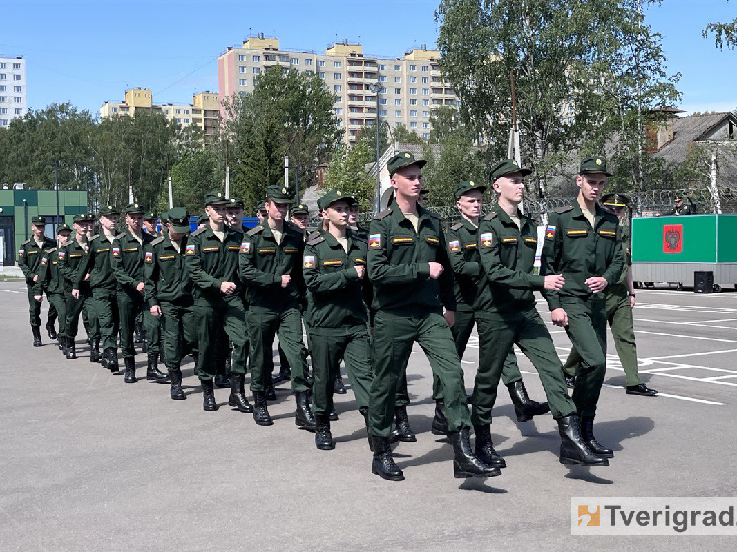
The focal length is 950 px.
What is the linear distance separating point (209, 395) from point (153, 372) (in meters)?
2.25

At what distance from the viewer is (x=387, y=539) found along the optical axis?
16.3 ft

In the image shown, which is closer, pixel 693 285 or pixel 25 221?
pixel 693 285

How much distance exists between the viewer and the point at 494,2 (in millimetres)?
45029

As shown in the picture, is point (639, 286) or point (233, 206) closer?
point (233, 206)

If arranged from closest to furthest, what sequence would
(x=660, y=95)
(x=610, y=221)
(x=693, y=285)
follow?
(x=610, y=221)
(x=693, y=285)
(x=660, y=95)

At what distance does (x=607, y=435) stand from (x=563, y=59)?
40.2m

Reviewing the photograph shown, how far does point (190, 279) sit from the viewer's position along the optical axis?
30.6 ft

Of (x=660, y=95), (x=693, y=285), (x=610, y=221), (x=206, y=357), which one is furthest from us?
(x=660, y=95)

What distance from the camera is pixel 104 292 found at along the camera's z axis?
1238 centimetres

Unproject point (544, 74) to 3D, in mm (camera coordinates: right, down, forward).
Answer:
(8475, -9688, 45563)

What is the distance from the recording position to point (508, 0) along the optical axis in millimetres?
44678

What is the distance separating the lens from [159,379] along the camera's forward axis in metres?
11.3

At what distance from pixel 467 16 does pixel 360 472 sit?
4106cm

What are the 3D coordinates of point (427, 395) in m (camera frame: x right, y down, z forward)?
(0.61, 1.24, 9.83)

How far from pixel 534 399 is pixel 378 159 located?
3667 centimetres

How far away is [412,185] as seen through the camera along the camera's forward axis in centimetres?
624

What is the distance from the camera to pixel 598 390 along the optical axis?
6.60 metres

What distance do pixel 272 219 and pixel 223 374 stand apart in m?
2.28

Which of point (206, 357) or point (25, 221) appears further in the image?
point (25, 221)

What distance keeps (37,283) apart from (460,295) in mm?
9927

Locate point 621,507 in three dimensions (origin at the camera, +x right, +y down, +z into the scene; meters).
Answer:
(1.46, 1.34, 5.48)

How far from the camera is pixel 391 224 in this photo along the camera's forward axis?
6.32 metres
